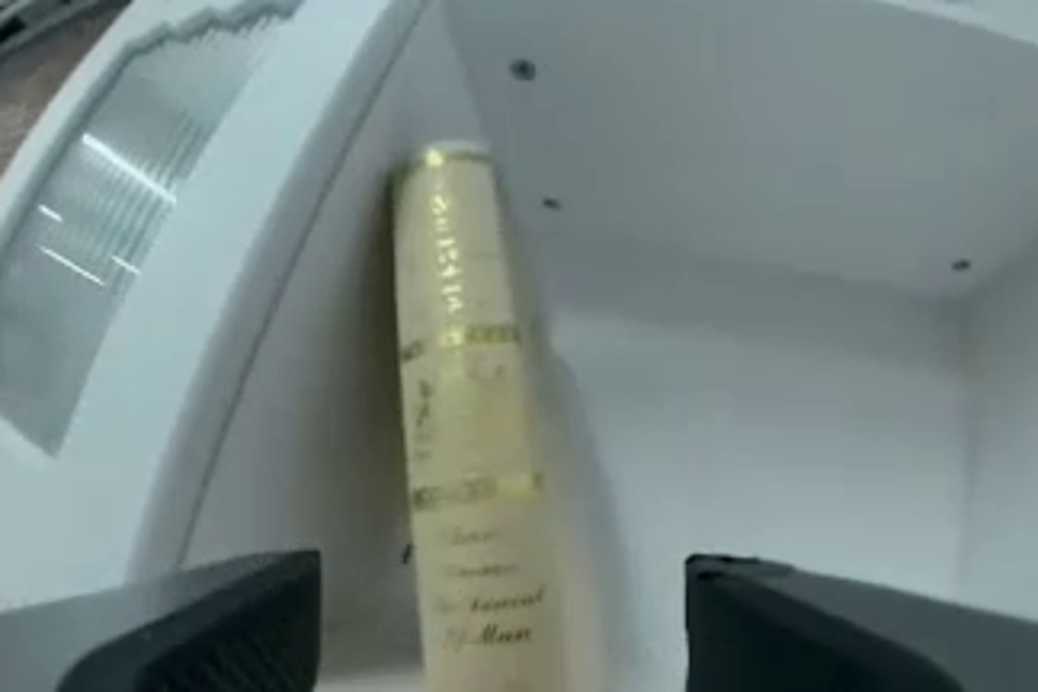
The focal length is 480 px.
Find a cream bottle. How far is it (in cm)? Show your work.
Location: (475, 478)
Edges: (407, 482), (544, 467)
Apparent size = sqrt((544 - 407)**2 + (482 - 467)**2) = 138 px
True size ~ 4.3 cm
Distance = focal length * true size / apparent size = 480 * 4.3 / 138 = 15.0 cm
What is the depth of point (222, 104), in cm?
19.6
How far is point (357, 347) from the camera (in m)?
0.195
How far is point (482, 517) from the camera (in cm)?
13.6
